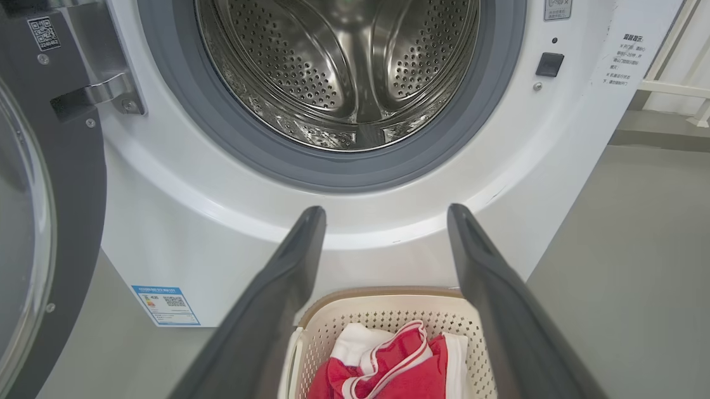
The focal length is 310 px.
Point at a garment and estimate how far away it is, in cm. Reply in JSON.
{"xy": [383, 365], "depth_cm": 40.0}
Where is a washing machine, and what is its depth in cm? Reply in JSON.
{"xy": [180, 147], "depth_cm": 32.0}
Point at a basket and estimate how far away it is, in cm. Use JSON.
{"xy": [381, 308], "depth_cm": 47.3}
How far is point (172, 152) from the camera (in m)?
0.322
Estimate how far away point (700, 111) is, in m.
1.252
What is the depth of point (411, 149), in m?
0.379
